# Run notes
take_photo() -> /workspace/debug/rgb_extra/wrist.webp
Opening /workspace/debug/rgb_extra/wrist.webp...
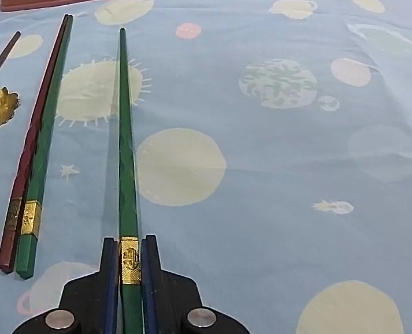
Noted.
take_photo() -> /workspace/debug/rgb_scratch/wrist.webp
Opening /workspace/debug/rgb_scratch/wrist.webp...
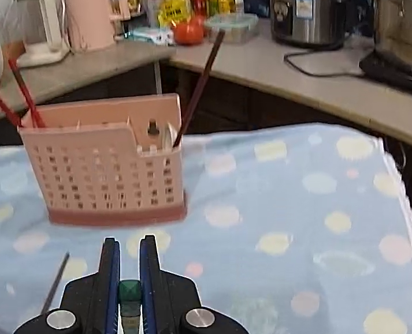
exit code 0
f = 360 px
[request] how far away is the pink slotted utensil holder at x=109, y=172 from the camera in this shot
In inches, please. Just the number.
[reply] 15.8
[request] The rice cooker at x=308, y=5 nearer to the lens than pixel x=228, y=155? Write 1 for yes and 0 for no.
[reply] 0
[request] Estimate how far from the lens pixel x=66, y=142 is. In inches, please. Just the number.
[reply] 14.7
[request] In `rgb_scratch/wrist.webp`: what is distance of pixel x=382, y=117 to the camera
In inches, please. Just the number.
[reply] 25.3
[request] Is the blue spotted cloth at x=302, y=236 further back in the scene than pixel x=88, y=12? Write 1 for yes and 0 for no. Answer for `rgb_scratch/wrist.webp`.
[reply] 0
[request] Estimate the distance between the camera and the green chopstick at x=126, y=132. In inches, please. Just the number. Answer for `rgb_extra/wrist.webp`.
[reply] 7.6
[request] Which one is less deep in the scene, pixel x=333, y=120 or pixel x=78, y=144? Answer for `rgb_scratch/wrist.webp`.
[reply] pixel x=78, y=144
